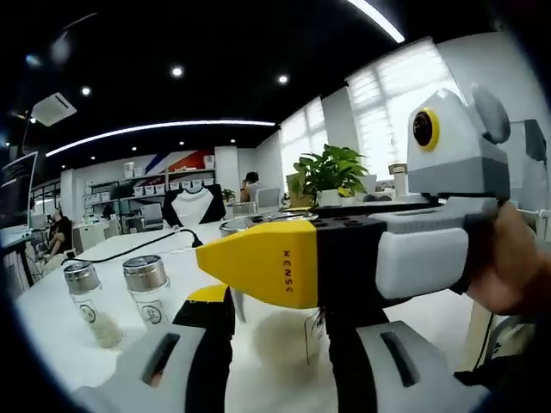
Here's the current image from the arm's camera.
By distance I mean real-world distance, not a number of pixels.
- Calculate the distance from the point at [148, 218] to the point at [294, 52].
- 4.45 m.
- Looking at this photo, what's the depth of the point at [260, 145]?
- 5.29 m.
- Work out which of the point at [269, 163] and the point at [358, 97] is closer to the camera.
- The point at [358, 97].
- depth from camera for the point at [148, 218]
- 3.44 m.
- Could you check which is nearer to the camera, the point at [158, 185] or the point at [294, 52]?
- The point at [294, 52].
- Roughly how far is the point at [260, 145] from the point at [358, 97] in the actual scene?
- 3.59 m.
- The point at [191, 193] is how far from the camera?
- 1.16 m.
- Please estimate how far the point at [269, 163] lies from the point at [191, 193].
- 3.91 m.
